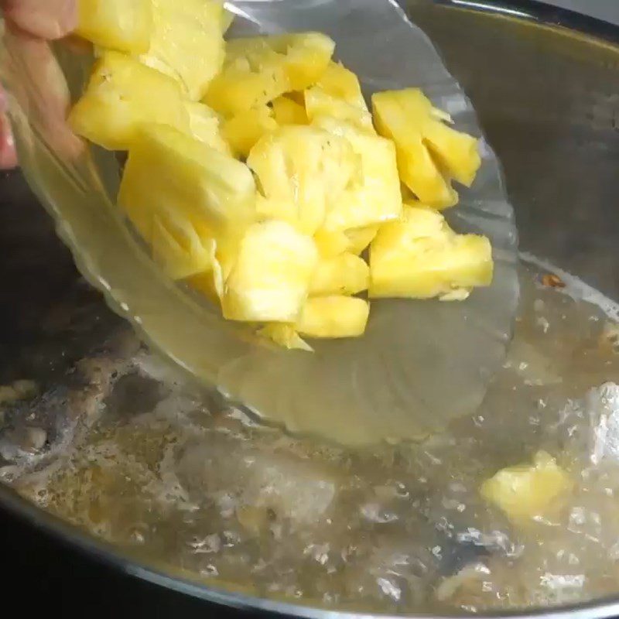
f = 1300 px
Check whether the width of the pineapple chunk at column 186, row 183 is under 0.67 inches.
No.

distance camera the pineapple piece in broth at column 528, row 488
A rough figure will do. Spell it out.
Eighteen inches.

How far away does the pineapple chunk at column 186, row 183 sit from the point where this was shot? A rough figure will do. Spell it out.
Fifteen inches.

